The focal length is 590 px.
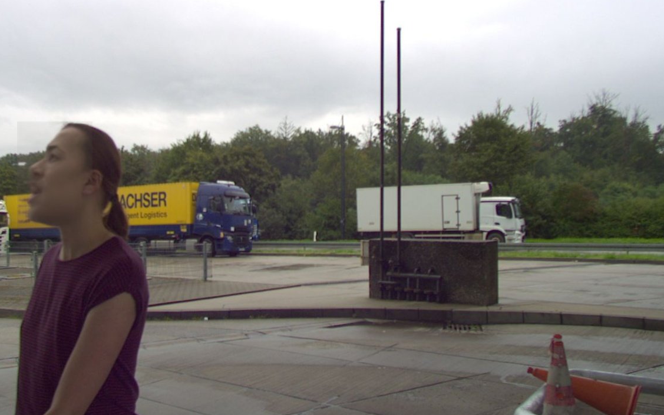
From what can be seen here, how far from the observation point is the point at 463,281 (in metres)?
10.1

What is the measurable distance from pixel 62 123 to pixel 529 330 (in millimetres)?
8398

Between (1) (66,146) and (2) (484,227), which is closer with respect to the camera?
(1) (66,146)

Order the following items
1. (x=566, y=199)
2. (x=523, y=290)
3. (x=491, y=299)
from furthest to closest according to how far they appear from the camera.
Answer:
(x=566, y=199)
(x=523, y=290)
(x=491, y=299)

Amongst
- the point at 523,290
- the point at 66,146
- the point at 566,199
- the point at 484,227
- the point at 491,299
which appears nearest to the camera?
the point at 66,146

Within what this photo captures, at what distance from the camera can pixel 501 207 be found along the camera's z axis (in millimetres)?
36109

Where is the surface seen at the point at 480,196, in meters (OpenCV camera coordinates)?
(9.19, -0.65, 38.57)

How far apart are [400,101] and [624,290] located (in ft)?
24.6

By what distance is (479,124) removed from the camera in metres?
46.7

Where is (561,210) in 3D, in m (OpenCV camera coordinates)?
(15.88, 0.20, 43.70)

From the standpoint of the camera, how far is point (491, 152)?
44.4 metres

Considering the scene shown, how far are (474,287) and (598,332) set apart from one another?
204 cm

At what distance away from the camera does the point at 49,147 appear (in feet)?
4.21

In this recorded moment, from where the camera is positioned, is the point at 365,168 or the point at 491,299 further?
the point at 365,168

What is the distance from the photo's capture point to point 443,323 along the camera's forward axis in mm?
9428

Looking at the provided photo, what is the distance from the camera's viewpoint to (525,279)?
1739 cm

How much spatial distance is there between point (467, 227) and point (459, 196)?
1.89m

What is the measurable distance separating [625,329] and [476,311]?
76.5 inches

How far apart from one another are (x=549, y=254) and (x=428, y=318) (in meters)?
18.6

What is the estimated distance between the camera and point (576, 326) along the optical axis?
879 cm

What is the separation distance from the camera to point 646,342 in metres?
7.72

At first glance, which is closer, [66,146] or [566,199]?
[66,146]

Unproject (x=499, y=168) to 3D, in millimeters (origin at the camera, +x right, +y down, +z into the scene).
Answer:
(11711, -2663, 43853)
